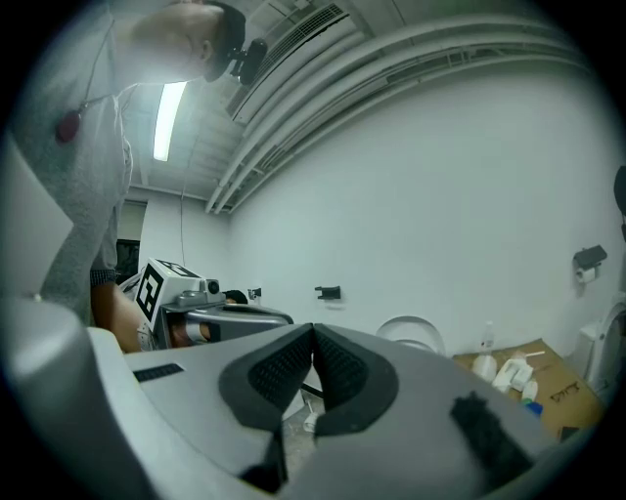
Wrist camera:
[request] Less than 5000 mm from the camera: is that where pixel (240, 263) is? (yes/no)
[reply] Yes
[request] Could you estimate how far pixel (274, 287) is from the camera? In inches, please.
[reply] Approximately 61.2 in
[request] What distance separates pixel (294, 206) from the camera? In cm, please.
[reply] Approximately 144.1 cm
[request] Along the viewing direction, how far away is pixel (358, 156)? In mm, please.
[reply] Approximately 1015 mm
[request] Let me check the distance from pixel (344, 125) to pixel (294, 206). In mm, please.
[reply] Approximately 926 mm
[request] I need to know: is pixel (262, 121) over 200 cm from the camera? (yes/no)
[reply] No
